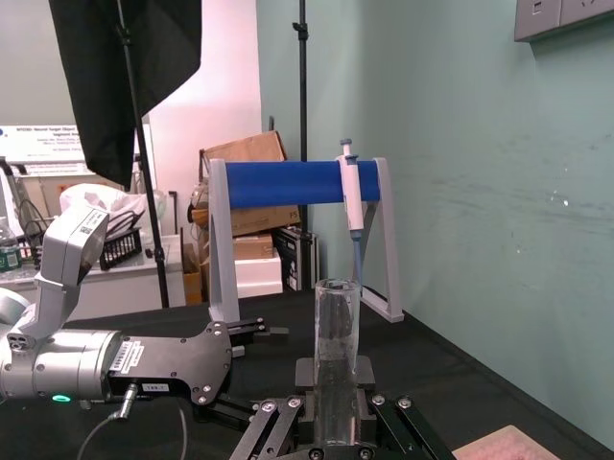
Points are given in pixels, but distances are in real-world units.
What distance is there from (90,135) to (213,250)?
2.168ft

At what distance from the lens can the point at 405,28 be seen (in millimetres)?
1048

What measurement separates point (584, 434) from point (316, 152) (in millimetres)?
1503

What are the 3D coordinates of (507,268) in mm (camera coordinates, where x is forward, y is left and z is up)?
(809, -423, -71)

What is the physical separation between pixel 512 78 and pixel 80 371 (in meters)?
0.853

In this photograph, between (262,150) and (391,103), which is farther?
(262,150)

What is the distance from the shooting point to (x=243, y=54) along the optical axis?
257.0 centimetres

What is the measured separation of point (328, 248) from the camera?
176.3 cm

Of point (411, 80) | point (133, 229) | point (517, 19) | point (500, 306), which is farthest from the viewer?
point (133, 229)

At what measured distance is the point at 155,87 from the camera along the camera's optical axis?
1.111 metres

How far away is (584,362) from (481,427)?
0.412 metres

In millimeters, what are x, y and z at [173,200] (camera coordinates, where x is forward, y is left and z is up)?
(2589, 945, 243)

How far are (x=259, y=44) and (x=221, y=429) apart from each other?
2630 mm

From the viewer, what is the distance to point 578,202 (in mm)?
653

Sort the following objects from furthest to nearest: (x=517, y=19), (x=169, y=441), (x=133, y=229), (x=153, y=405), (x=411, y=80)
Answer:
(x=133, y=229) > (x=411, y=80) > (x=517, y=19) > (x=153, y=405) > (x=169, y=441)

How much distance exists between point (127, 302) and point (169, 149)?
1.634 m

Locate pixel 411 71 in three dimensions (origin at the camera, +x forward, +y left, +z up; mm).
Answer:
(1043, -278, 458)

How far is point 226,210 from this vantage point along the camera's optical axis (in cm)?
53.5

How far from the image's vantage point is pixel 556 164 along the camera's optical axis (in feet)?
2.234

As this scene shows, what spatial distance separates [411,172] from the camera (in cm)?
109.3

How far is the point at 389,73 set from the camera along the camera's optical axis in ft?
3.750

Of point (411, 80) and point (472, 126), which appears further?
point (411, 80)

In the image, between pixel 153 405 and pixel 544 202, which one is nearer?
pixel 153 405
